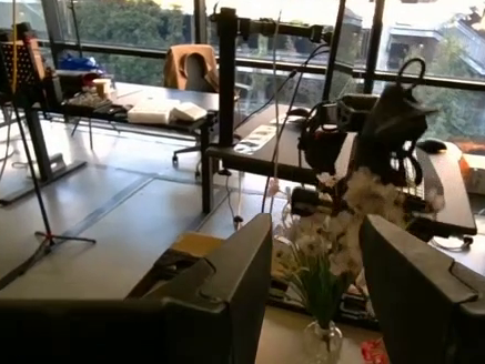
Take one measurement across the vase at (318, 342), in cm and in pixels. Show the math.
True size: about 7.0 cm
Edge pixels: (303, 342), (342, 342)
Size in the image = 342 - 303 = 39 px
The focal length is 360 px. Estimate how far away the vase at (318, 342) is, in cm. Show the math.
Depth = focal length * true size / size in the image = 360 * 7.0 / 39 = 64.6 cm
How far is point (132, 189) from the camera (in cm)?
292.0
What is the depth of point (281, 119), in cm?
133.0
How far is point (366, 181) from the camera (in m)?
0.45
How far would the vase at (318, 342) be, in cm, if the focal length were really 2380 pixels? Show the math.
Depth = focal length * true size / size in the image = 2380 * 7.0 / 39 = 427.2 cm
